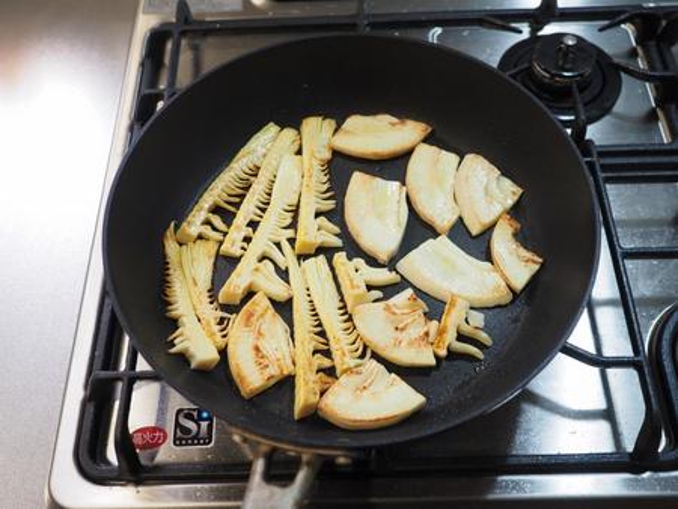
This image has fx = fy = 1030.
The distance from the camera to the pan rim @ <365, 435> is 53.0 cm.
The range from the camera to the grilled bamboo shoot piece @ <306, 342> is 57.3 cm.
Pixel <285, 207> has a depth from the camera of 63.6 cm.
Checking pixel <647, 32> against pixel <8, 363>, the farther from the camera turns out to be pixel <647, 32>.
